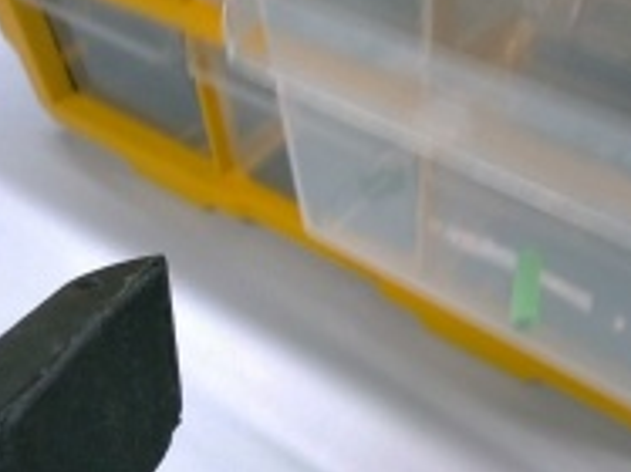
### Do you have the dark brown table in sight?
Nope

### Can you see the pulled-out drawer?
Yep

